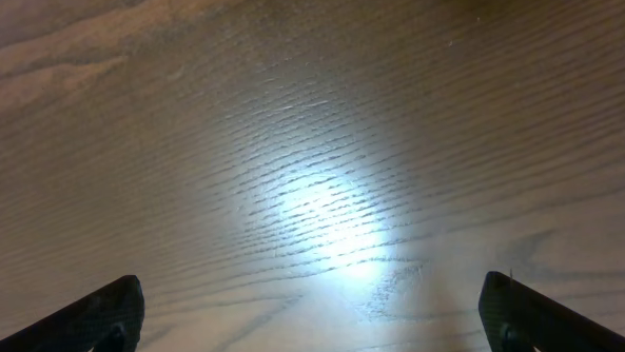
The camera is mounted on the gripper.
* **distance from camera to point 622,227 (m):** 0.199
* **lens-to-point 406,94 distance (m):** 0.178
* **point 241,99 rearward offset from point 80,339 (m):** 0.114
* **point 579,61 vs point 253,258 closest:** point 579,61
* **point 21,76 depth from viewpoint (m):** 0.190
* **point 622,227 → point 241,99 length (m):** 0.230
